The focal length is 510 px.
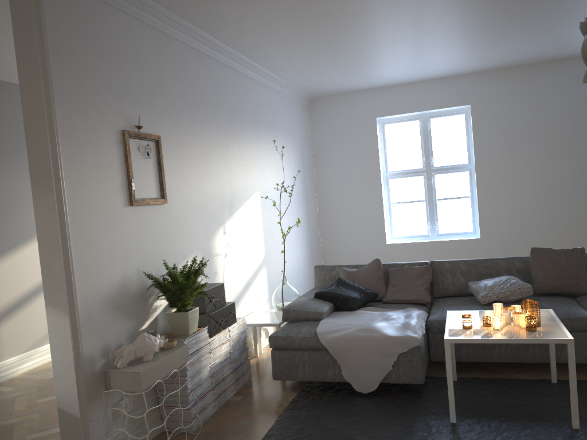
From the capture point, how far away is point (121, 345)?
297 cm

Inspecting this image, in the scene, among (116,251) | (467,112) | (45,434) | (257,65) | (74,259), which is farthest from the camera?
(467,112)

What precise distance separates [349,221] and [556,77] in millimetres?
3102

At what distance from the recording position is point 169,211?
11.7 feet

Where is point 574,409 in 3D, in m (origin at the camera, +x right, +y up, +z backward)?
(1.53, -0.99, -2.77)

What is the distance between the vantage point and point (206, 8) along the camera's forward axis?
357 cm

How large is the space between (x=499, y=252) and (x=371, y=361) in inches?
148

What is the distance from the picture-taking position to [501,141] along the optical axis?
20.9 feet

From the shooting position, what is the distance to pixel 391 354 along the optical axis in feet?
11.2

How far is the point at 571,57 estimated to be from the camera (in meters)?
6.03

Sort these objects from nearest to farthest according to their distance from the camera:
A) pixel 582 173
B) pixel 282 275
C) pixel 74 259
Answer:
pixel 74 259 < pixel 282 275 < pixel 582 173

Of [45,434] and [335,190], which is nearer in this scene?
[45,434]

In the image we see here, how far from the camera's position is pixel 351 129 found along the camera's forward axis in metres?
6.96

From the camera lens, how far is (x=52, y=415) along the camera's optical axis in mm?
3666

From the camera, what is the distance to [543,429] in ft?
9.19

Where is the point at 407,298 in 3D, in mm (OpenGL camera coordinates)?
(967, -601, -4317)

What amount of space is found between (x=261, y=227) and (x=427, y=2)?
8.31 feet

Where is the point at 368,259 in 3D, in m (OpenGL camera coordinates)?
(1.04, -0.43, -7.03)

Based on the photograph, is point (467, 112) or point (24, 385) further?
point (467, 112)

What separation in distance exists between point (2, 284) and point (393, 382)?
11.9 ft

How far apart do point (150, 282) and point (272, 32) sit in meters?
2.30

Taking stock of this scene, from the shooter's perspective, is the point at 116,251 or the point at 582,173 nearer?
the point at 116,251

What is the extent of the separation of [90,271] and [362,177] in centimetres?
475
